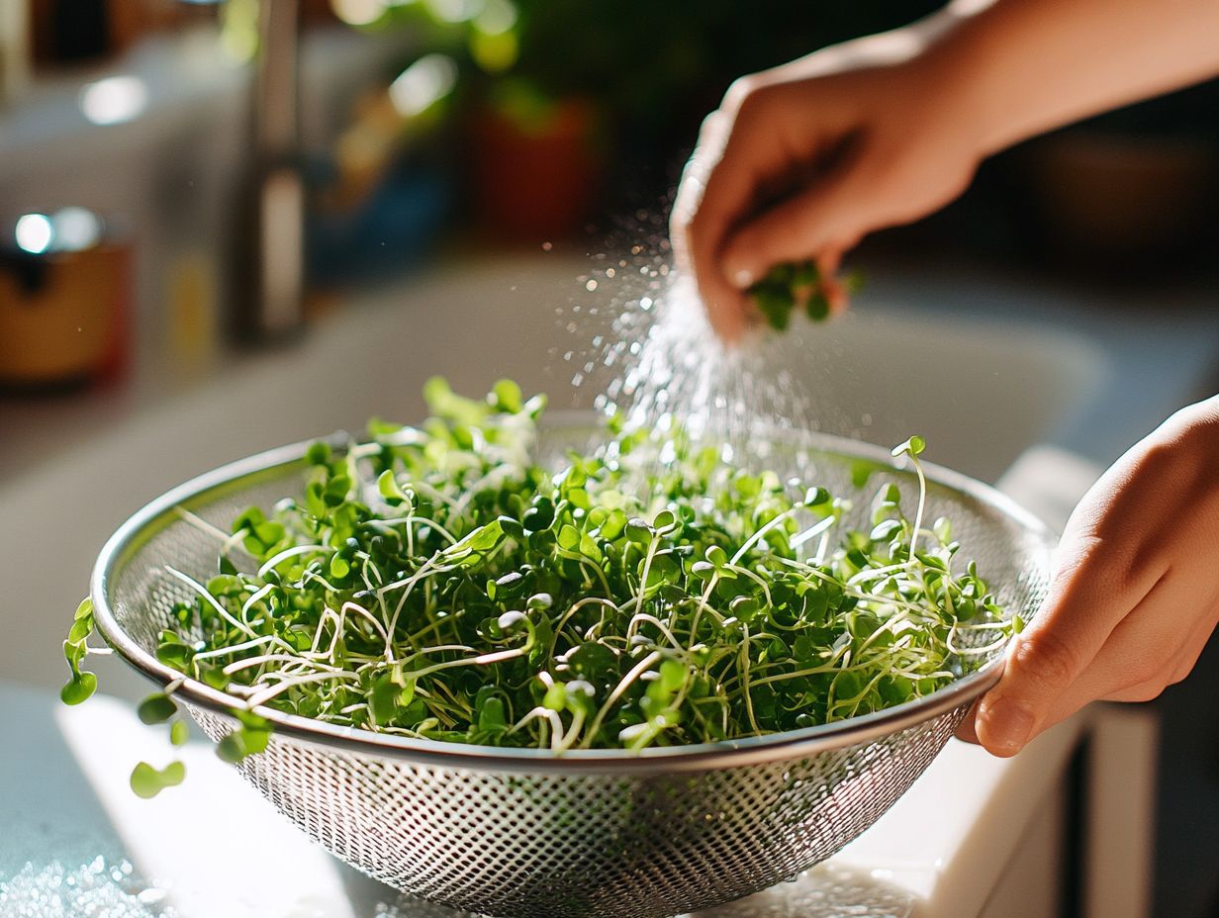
(1) Is the metal colander rim more remote from the camera than the spot at pixel (371,556)?
Solution: no
(2) which is nearer, the spot at pixel (1065,616) or the spot at pixel (256,487)
Solution: spot at pixel (1065,616)
(3) Estimate the distance between the camera and the spot at pixel (216,506). (in centimeters)
Solution: 82.2
